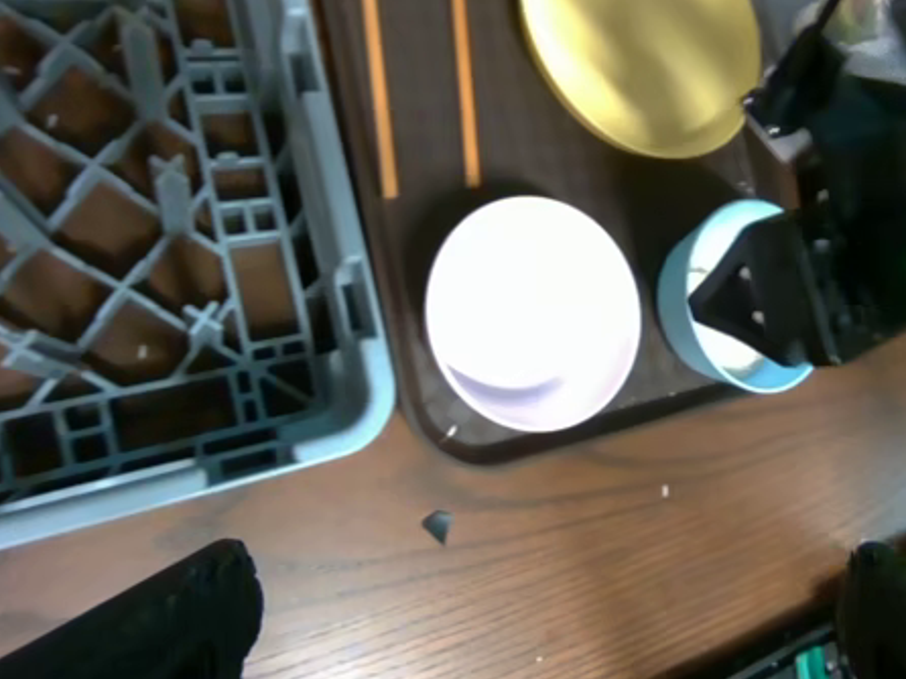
**Test item: indicate whether the black tray at pixel (x=646, y=196) is located left or right of the gripper.**
right

**Test item: indicate whether the thin wooden chopstick at pixel (x=384, y=159) is located left or right of the gripper.**
left

**How much more must the gripper move forward for its fingers to be level with the black tray at pixel (x=646, y=196) (mm)? Digits only.**
359

**Give the depth of the thin wooden chopstick at pixel (x=384, y=159) relative to the camera. Answer in mm. Digits only.**
351

